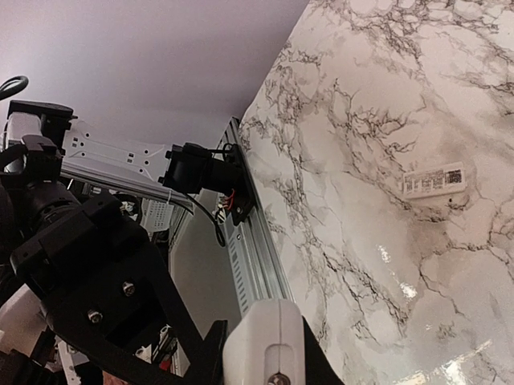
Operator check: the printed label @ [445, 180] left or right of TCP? right
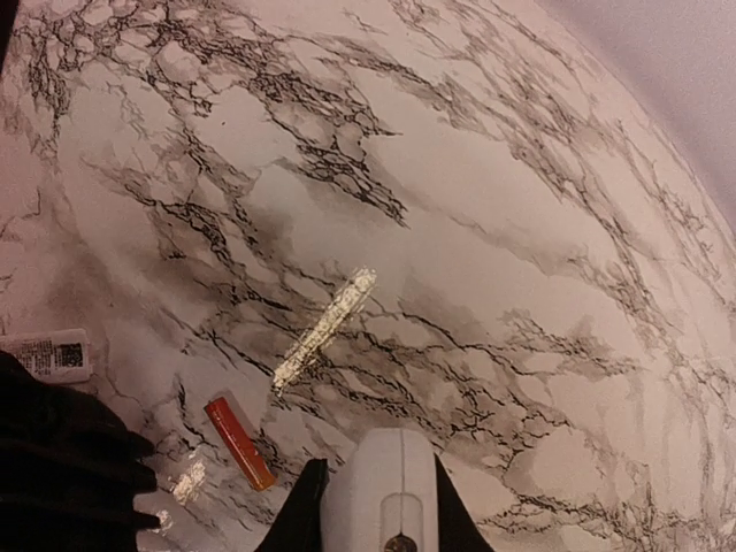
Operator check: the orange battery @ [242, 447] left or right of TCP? left
